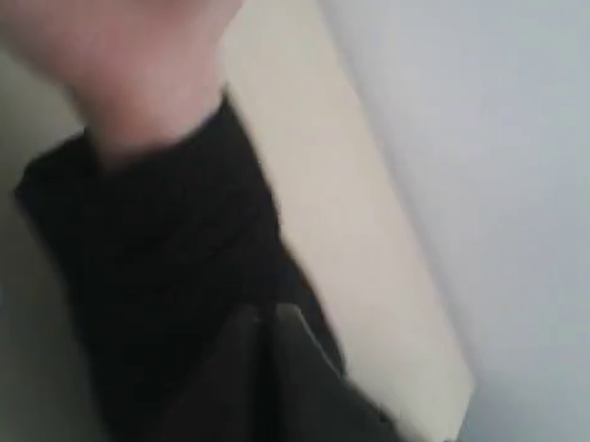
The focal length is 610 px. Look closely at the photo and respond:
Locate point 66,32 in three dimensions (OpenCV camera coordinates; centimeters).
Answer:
(-6.2, -5.1, 16.0)

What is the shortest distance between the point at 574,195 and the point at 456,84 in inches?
5.57

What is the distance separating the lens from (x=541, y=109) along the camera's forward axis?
50.5cm

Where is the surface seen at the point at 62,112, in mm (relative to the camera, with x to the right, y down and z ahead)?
(-114, -53, 291)

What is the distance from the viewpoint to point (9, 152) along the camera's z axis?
0.269m

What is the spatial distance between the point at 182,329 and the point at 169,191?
54mm

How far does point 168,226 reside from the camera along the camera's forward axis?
0.684 ft

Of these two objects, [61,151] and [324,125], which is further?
[324,125]

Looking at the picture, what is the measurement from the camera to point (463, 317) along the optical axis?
2.350 feet

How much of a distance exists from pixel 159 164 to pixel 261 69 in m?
0.233

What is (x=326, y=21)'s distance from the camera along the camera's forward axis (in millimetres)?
488

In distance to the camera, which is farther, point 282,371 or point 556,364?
point 556,364

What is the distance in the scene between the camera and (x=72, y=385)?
30.0cm

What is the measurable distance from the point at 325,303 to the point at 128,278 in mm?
281

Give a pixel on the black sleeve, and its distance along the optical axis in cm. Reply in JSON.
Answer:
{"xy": [163, 254], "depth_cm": 21.2}

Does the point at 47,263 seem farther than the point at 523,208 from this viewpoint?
No

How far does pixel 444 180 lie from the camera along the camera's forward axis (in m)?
0.603

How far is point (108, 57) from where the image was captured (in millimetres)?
169
